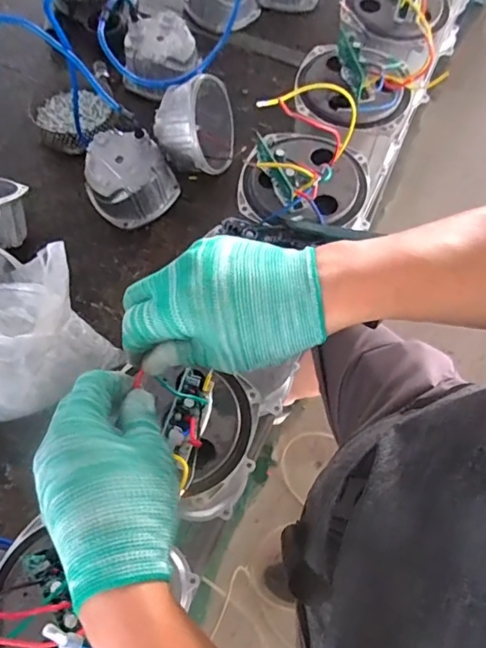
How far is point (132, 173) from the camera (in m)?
0.691
